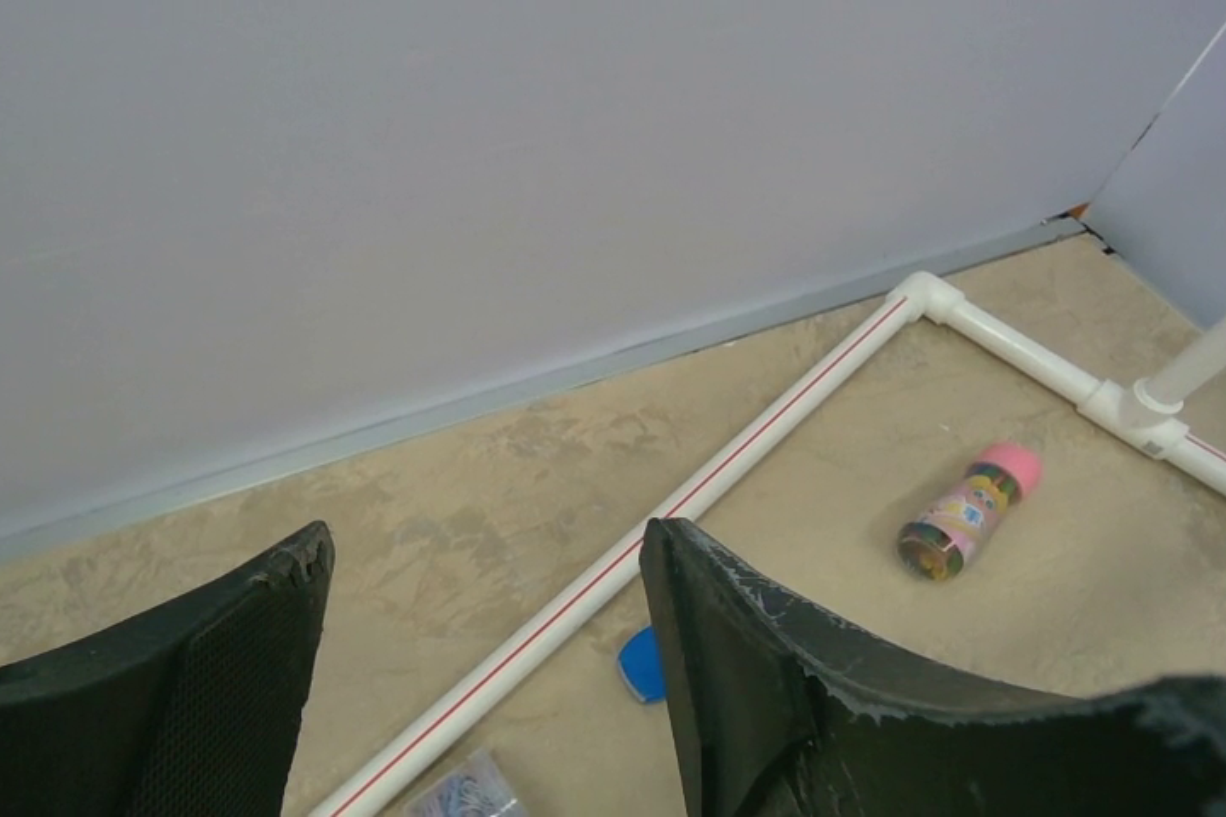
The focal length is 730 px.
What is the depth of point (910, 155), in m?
0.599
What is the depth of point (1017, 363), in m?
0.610
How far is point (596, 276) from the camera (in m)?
0.568
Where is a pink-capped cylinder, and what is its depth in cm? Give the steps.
Pixel: (969, 508)
Edge pixels: (951, 491), (991, 532)
Span in the image = sqrt((991 - 951)^2 + (532 - 491)^2) = 57 px
True span ≈ 3.7 cm
Depth = focal length * true span / span in the image = 730 * 3.7 / 57 = 47.4 cm
